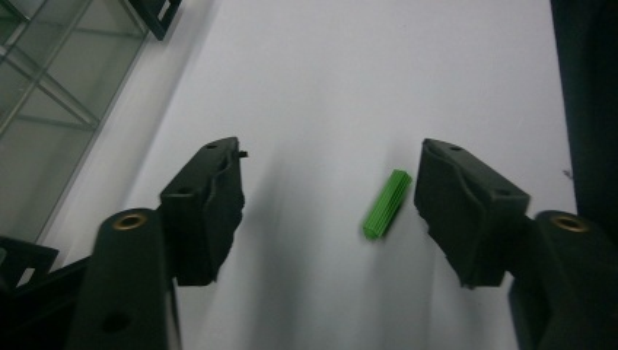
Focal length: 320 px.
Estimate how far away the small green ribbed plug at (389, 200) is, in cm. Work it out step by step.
Physical span: about 2.7 cm
Endpoints: (368, 238), (405, 172)
Apparent span = sqrt((405 - 368)^2 + (238 - 172)^2) = 76 px
Depth = focal length * physical span / apparent span = 320 * 2.7 / 76 = 11.4 cm
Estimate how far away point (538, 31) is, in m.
0.14
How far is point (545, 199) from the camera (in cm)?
10.8
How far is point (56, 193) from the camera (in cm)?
10.9
